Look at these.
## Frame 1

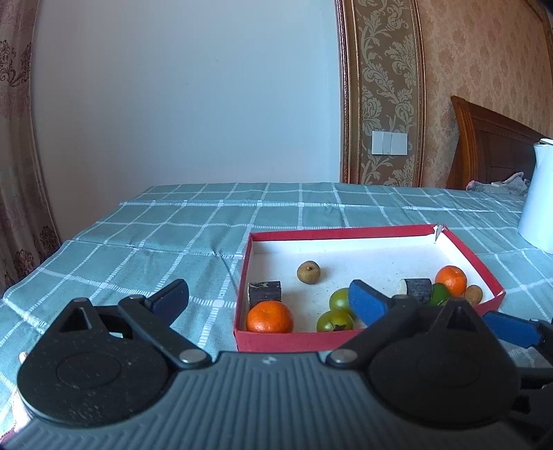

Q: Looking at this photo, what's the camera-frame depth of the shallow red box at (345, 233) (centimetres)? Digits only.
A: 37.9
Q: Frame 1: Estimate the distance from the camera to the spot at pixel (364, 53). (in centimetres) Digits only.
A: 75.4
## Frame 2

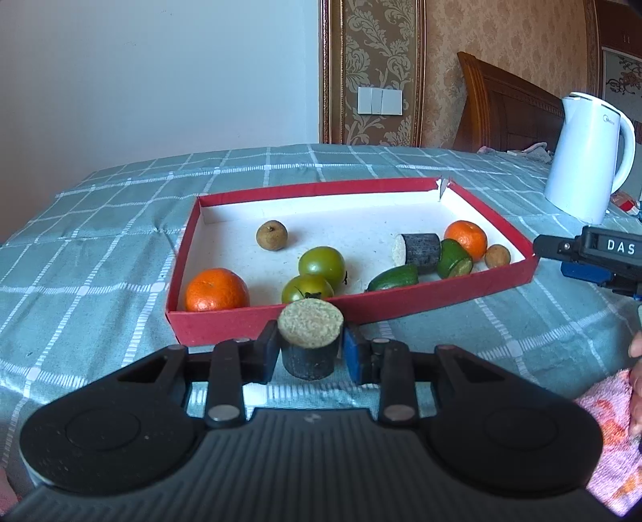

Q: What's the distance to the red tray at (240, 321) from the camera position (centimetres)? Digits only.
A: 17.5
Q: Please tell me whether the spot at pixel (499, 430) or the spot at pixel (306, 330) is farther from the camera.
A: spot at pixel (306, 330)
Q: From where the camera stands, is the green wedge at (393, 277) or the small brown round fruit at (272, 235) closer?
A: green wedge
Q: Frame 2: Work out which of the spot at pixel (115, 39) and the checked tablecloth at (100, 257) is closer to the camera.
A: checked tablecloth at (100, 257)
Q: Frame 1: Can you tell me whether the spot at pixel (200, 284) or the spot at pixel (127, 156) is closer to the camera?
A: spot at pixel (200, 284)
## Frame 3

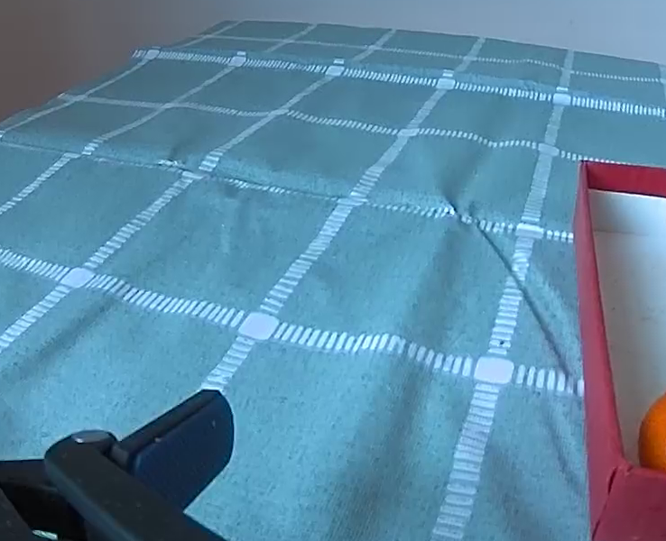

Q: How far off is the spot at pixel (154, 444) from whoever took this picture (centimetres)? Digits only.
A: 10.9
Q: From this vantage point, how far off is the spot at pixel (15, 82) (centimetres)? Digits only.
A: 92.7
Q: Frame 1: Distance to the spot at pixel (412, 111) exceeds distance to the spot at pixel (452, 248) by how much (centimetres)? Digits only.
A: 53.3
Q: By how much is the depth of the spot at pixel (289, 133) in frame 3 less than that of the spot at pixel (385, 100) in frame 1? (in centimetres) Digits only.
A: 41.9
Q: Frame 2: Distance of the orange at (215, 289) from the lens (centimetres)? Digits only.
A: 18.2
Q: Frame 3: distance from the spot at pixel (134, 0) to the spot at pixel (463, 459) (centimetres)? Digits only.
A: 84.8
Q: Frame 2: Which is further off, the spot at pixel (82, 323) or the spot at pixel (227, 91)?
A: spot at pixel (227, 91)
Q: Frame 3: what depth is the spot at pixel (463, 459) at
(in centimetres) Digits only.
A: 19.5
